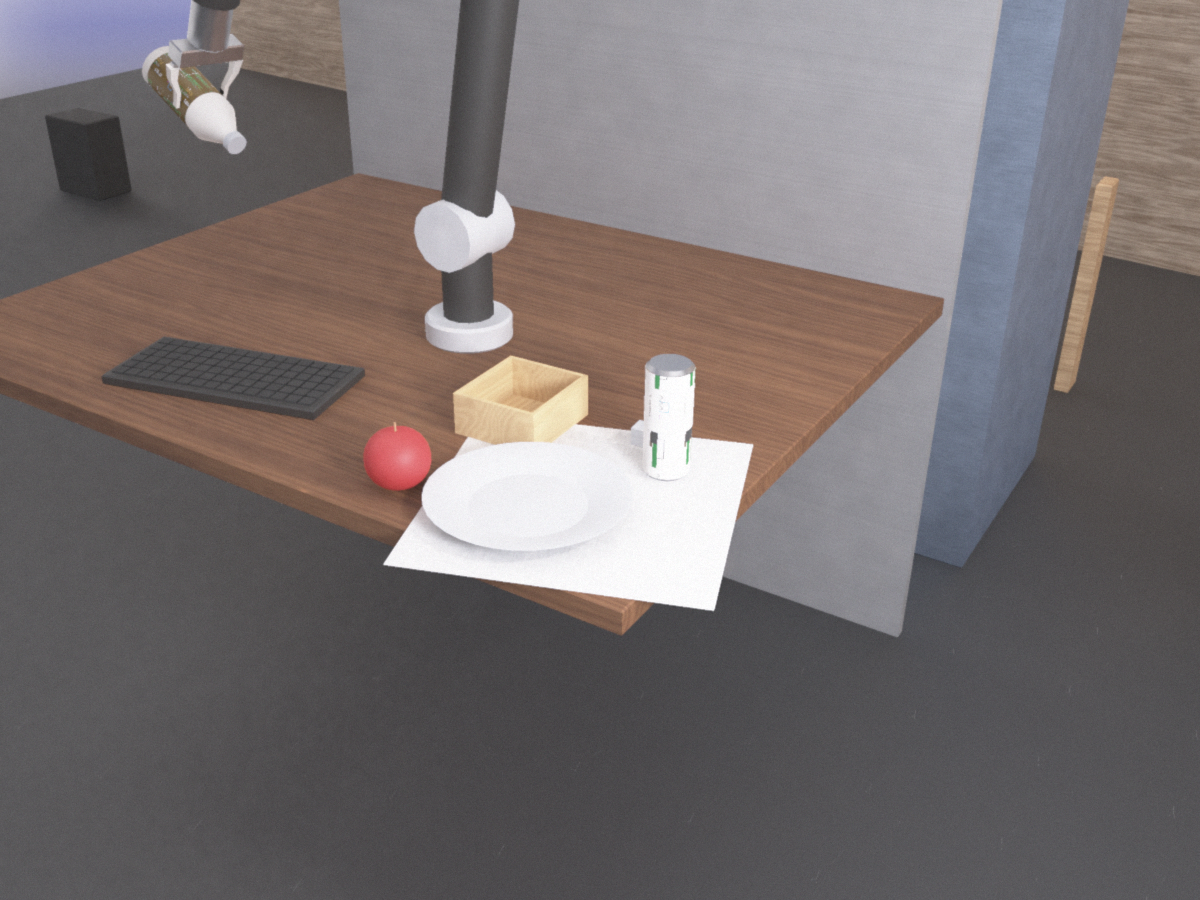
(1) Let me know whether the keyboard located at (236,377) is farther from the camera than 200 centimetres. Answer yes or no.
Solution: no
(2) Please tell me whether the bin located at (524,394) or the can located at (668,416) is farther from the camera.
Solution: bin
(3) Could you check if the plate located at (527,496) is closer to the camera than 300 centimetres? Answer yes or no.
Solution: yes
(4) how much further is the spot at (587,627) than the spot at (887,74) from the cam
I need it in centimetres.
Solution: 41
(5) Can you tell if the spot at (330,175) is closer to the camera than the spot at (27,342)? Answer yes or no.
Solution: no
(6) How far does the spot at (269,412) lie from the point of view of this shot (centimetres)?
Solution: 150
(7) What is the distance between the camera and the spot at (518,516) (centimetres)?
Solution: 129
